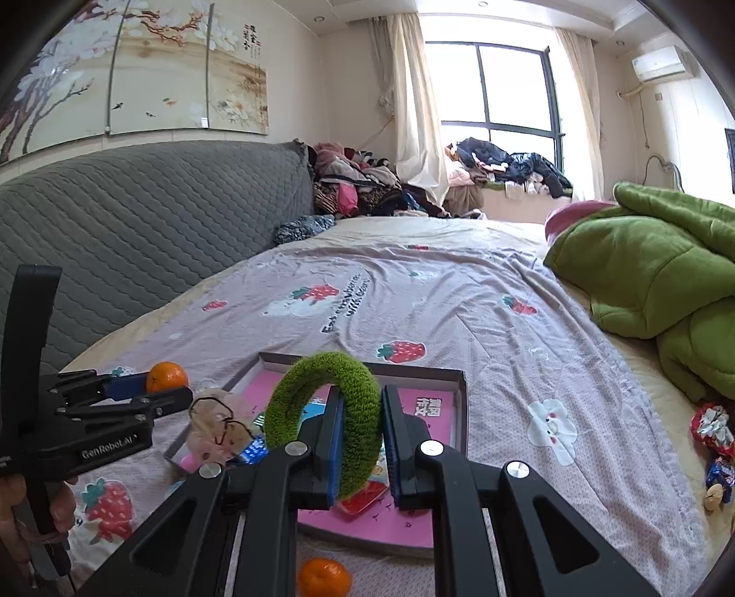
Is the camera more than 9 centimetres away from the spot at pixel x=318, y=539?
Yes
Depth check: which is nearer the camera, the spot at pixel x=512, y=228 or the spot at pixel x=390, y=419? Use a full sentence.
Between the spot at pixel x=390, y=419 and the spot at pixel x=512, y=228, the nearer to the camera turns out to be the spot at pixel x=390, y=419.
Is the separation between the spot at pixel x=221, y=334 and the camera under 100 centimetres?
Yes
